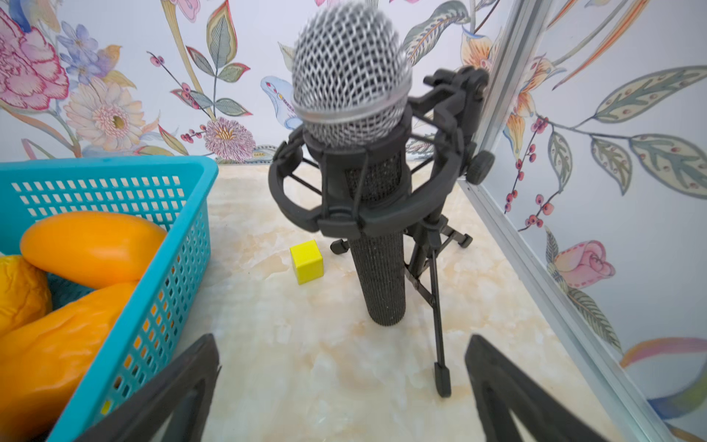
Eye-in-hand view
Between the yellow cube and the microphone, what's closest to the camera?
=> the microphone
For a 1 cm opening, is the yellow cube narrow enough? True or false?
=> false
